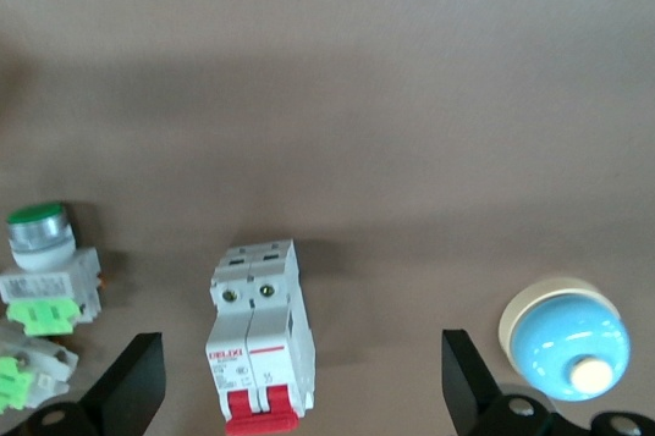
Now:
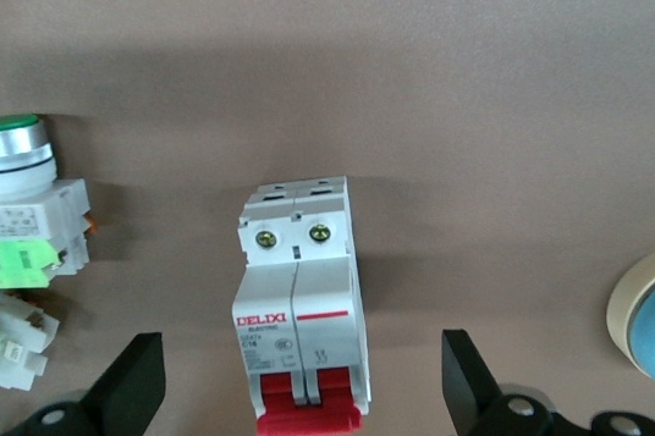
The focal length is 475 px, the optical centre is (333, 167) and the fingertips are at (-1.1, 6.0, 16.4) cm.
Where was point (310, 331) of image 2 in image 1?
[259, 360]
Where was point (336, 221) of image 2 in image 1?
[278, 281]
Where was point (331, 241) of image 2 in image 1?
[276, 295]
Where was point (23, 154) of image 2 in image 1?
[52, 236]
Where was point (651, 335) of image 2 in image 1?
[524, 349]
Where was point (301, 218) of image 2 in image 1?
[254, 279]
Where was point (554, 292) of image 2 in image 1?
[455, 319]
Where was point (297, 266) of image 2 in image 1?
[252, 314]
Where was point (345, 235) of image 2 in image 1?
[286, 289]
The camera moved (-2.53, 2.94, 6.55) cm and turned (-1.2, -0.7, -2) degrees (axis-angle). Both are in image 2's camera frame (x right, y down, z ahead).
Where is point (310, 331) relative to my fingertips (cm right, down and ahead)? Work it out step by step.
Match in image 1: (259, 360)
Lens distortion: small
Corrected for the turn = (259, 360) rotated by (1.2, 0.7, 2) degrees = (259, 346)
Parallax in x = 259 - 310 = -51 px
Pixels from centre = 259 - 333 = -74 px
Depth = (focal length × move right - pixels from centre × move ahead) / parallax = (475 × (-2.53) - (-74) × 6.55) / (-51) = (-1201.75 - (-484.7)) / (-51) = -717.05 / (-51) = 14.1 cm
Right of the camera = (x - centre x) × depth / focal length = (310 - 333) × 14.1 / 475 = -0.7 cm
Down from the camera = (y - centre y) × depth / focal length = (331 - 167) × 14.1 / 475 = 4.9 cm
Offset = (right, down, depth) - fingertips = (-0.7, 4.9, 14.1) - (-1.1, 6.0, 16.4) = (0.4, -1.1, -2.3) cm
Between the fingers? maybe
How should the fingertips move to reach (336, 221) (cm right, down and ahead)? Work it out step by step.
Match in image 1: (278, 281)
Lens distortion: small
Corrected for the turn = (278, 281) rotated by (1.2, 0.7, 2) degrees = (280, 269)
Parallax in x = 280 - 336 = -56 px
Pixels from centre = 280 - 333 = -53 px
Depth = (focal length × move right - pixels from centre × move ahead) / parallax = (475 × (-2.53) - (-53) × 6.55) / (-56) = (-1201.75 - (-347.15)) / (-56) = -854.6 / (-56) = 15.3 cm
Right of the camera = (x - centre x) × depth / focal length = (336 - 333) × 15.3 / 475 = 0.1 cm
Down from the camera = (y - centre y) × depth / focal length = (221 - 167) × 15.3 / 475 = 1.7 cm
Offset = (right, down, depth) - fingertips = (0.1, 1.7, 15.3) - (-1.1, 6.0, 16.4) = (1.2, -4.3, -1.1) cm
Between the fingers? no
